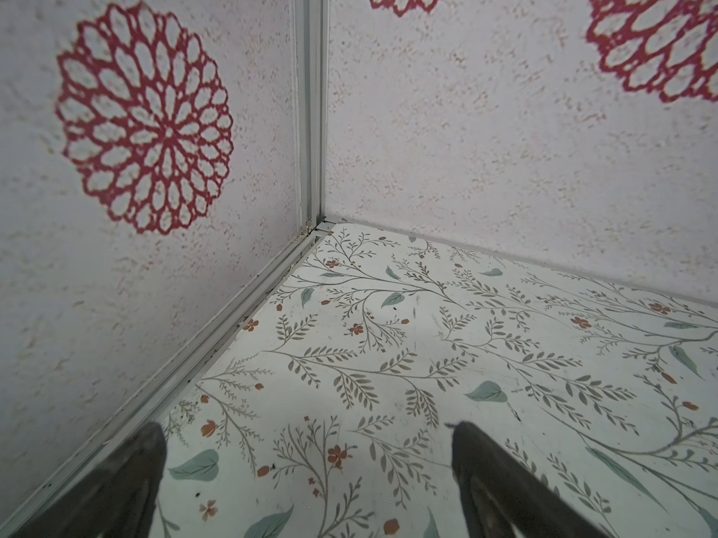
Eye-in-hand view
Query: Quick one: depth of the surface at <84, 159>? No need to be exact.
Result: 19 cm
Query: Tell me how far it is between the surface at <62, 122> and the surface at <8, 483>. No need to be exact.
Result: 25 cm
Query: Need depth of the surface at <531, 275> from the camera. No need to be exact.
Result: 40 cm
Query: At what distance from the camera does the surface at <29, 146> appear? No need to be exact.
Result: 15 cm
Query: Could you check which is nearer to the camera, the surface at <25, 199> or the surface at <8, 483>?
Result: the surface at <25, 199>
